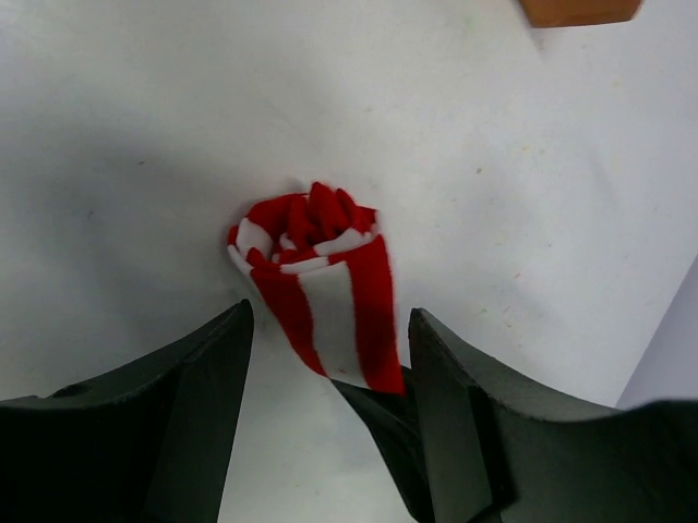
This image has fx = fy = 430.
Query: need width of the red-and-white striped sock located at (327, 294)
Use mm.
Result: About 44 mm across.
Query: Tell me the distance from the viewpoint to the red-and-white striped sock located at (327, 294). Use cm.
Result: The depth is 14 cm.
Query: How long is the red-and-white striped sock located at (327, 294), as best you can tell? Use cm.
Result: close to 8 cm
